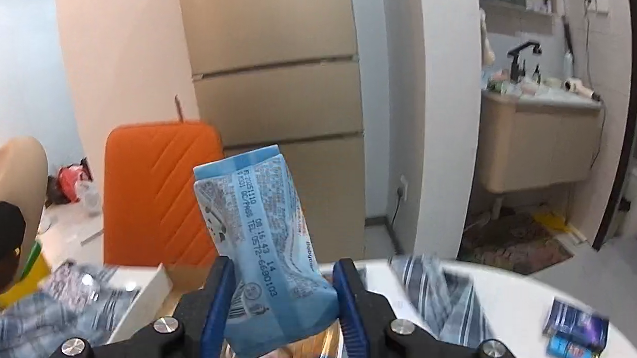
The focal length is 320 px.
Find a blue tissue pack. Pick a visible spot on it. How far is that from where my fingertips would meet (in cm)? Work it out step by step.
Where the fingertips would meet: pixel (282, 272), depth ≈ 12.9 cm
Blue tissue pack: pixel (285, 302), depth ≈ 10.4 cm
Forward = object depth - fingertip depth = 10.4 - 12.9 = -2.5 cm
Right of the fingertips ≈ 0.1 cm
Down from the fingertips ≈ 0.4 cm
Total distance = √(forward² + right² + down²) = √((-2.5)² + 0.1² + 0.4²) = 2.5 cm
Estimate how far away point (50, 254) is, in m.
1.81
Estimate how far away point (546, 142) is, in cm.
101.6
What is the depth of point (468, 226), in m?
1.60
